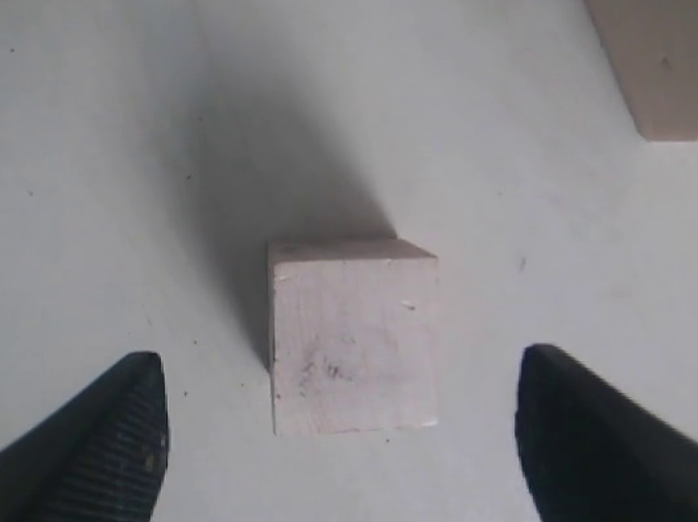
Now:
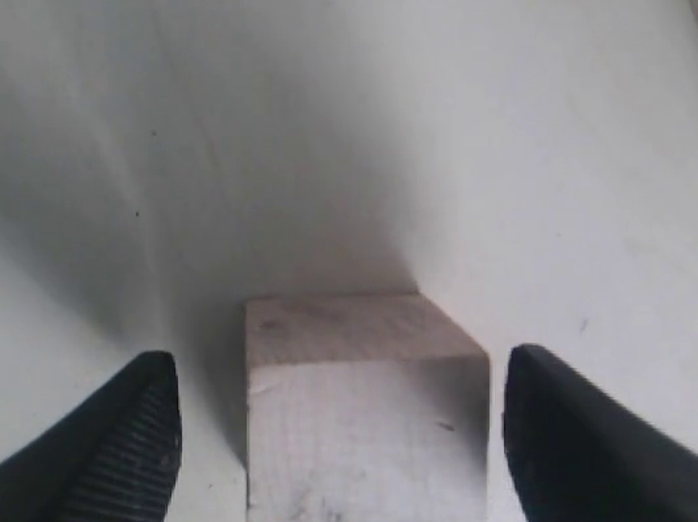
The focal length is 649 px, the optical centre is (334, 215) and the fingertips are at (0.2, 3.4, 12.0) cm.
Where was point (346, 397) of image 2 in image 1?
[340, 285]
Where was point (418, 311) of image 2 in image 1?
[395, 245]
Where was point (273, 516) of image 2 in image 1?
[291, 367]
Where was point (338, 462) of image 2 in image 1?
[335, 330]
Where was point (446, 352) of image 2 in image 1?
[410, 257]
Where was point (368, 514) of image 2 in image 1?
[357, 368]
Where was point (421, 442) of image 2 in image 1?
[392, 318]
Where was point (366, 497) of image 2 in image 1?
[355, 356]
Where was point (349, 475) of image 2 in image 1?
[343, 340]
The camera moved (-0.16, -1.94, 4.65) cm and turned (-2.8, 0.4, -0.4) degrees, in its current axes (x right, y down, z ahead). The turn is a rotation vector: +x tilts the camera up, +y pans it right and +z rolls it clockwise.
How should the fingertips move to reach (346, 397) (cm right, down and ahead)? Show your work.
Match in image 1: (340, 285)
Lens distortion: small
With the camera's turn undone = (340, 285) rotated by (2.8, -0.4, 0.4) degrees = (335, 253)
Shift in y = 253 - 397 = -144 px
Pixels from centre = 253 - 215 = 38 px
Depth = (focal length * move down - pixels from centre * move ahead) / shift = (649 * (-1.94) - 38 * 4.65) / (-144) = (-1259.06 - 176.7) / (-144) = -1435.76 / (-144) = 10.0 cm
Right of the camera = (x - centre x) * depth / focal length = (346 - 334) * 10.0 / 649 = 0.2 cm
Down from the camera = (y - centre y) * depth / focal length = (397 - 215) * 10.0 / 649 = 2.8 cm
From the fingertips = (right, down, depth) - fingertips = (0.2, 2.8, 10.0) - (0.2, 3.4, 12.0) = (0.0, -0.6, -2.0) cm
Would the fingertips close on that exact spot? maybe
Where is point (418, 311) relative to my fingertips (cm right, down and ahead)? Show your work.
Match in image 1: (395, 245)
Lens distortion: small
With the camera's turn undone = (395, 245) rotated by (2.8, -0.4, 0.4) degrees = (390, 214)
Shift in y = 214 - 311 = -97 px
Pixels from centre = 214 - 215 = -1 px
Depth = (focal length * move down - pixels from centre * move ahead) / shift = (649 * (-1.94) - (-1) * 4.65) / (-97) = (-1259.06 - (-4.65)) / (-97) = -1254.41 / (-97) = 12.9 cm
Right of the camera = (x - centre x) * depth / focal length = (418 - 334) * 12.9 / 649 = 1.7 cm
Down from the camera = (y - centre y) * depth / focal length = (311 - 215) * 12.9 / 649 = 1.9 cm
From the fingertips = (right, down, depth) - fingertips = (1.7, 1.9, 12.9) - (0.2, 3.4, 12.0) = (1.5, -1.5, 0.9) cm
Would the fingertips close on that exact spot? maybe
